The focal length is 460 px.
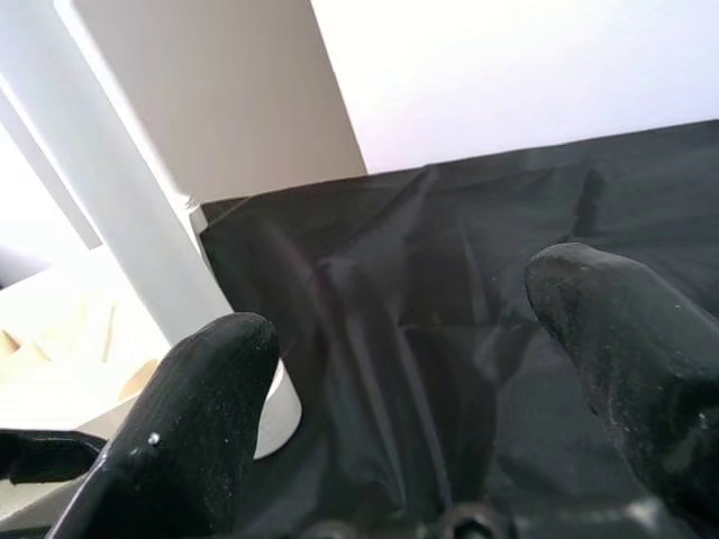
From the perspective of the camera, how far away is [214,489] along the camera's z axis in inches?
2.79

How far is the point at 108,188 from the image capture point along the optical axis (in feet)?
0.670

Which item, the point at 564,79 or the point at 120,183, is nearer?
the point at 120,183

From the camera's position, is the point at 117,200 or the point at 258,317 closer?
the point at 258,317

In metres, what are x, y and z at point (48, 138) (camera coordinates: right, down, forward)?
(-0.124, -0.050, 0.181)

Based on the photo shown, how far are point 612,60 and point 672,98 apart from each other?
6.9 cm

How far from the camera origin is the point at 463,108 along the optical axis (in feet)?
1.819

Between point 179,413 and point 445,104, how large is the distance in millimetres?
562

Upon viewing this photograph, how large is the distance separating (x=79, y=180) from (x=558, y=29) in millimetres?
479

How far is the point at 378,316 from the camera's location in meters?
0.397

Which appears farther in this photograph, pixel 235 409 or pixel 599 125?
pixel 599 125

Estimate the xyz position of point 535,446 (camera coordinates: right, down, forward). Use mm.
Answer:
(97, 100, 251)

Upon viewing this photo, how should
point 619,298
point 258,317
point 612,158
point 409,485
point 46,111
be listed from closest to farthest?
point 619,298 < point 258,317 < point 46,111 < point 409,485 < point 612,158

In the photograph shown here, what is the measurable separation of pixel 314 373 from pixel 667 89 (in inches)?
17.10

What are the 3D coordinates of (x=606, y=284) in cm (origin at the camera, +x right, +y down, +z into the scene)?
(4.1, 0.3, 7.5)

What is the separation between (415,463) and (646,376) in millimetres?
211

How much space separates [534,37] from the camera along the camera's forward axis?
1.595 ft

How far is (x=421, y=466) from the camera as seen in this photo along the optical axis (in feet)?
0.823

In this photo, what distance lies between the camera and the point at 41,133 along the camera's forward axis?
0.588 feet

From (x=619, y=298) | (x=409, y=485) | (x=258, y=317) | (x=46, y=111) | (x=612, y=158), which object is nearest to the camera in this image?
(x=619, y=298)

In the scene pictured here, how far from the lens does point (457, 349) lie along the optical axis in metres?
0.342

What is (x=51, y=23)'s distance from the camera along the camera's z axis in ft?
0.582

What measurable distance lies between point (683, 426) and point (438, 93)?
0.557 m
